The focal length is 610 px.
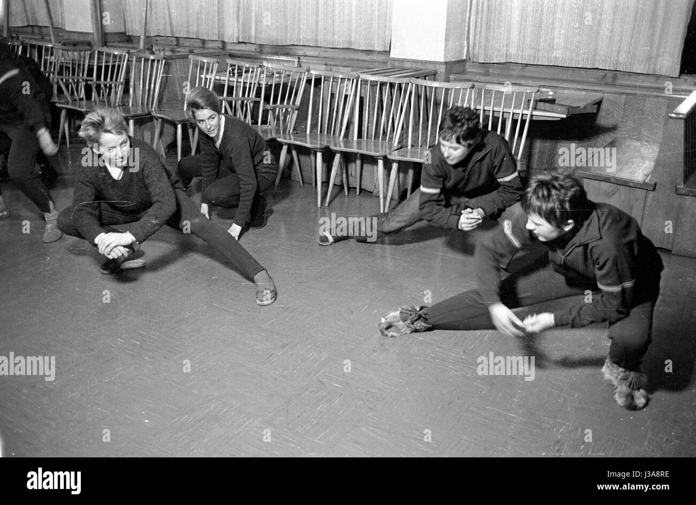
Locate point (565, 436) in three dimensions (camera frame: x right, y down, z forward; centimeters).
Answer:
(77, 65, 216)

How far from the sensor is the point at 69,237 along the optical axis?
13.2 feet

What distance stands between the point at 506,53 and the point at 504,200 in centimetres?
245

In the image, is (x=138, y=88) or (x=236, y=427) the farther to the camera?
(x=138, y=88)

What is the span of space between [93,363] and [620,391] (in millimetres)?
2144

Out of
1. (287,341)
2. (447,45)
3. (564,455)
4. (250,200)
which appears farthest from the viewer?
(447,45)

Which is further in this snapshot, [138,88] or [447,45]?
[138,88]

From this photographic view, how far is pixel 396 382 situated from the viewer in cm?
255

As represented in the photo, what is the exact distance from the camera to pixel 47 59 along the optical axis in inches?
253

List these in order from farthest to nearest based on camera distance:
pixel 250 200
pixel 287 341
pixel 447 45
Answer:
pixel 447 45, pixel 250 200, pixel 287 341

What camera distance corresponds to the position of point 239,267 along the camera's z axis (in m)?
3.37

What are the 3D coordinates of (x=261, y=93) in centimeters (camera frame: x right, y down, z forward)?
(-75, -138, 533)

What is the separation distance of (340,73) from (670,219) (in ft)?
9.10

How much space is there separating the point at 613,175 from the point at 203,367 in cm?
197

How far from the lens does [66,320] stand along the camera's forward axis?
3.04 m

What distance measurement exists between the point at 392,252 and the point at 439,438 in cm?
165

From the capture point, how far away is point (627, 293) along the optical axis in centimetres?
153

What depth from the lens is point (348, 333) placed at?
2.90m

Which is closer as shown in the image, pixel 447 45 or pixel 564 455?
pixel 564 455

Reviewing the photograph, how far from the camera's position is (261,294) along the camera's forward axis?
3.22 metres

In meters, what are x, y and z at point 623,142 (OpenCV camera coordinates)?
(1.89, -0.76, 4.18)

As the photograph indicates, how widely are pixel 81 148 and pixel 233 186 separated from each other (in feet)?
8.56

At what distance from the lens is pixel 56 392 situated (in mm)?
2494
